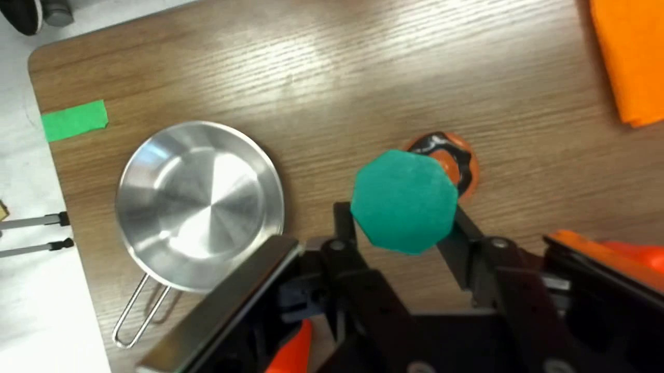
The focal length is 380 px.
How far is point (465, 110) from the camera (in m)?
0.304
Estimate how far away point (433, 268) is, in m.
0.308
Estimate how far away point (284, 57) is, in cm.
31.1
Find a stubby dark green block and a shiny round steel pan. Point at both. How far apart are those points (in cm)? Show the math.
Stubby dark green block: at (404, 197), depth ≈ 14.6 cm
Shiny round steel pan: at (202, 207), depth ≈ 32.3 cm
Difference across the image ≈ 13.9 cm
Depth difference = 32.3 - 14.6 = 17.7 cm
Distance = sqrt(difference across the image^2 + depth difference^2) = sqrt(13.9^2 + 17.7^2) = 22.5 cm
